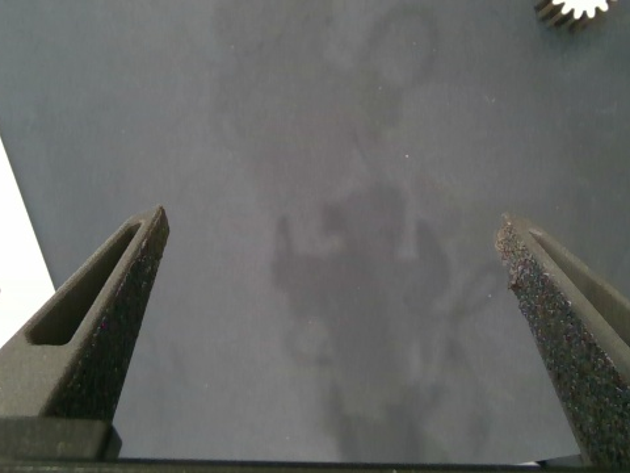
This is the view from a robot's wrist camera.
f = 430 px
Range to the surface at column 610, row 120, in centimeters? 30.4 cm
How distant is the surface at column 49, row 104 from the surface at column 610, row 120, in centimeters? 41.1 cm
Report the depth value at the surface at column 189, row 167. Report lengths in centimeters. 31.7 cm
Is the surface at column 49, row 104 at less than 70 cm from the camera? Yes
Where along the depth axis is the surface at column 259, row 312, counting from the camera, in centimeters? 33.0 cm
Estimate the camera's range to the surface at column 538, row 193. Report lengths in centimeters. 31.2 cm
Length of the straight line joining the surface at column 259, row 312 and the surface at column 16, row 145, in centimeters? 23.1 cm
